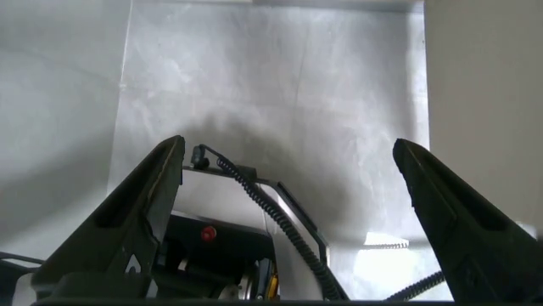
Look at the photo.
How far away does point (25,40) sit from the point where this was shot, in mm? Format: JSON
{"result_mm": 590}

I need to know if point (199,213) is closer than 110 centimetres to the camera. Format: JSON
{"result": true}

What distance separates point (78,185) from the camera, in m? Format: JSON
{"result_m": 0.788}

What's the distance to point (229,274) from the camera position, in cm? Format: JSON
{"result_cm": 51.4}

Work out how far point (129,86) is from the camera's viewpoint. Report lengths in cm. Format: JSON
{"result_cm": 85.3}

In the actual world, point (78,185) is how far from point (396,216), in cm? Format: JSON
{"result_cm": 87.7}

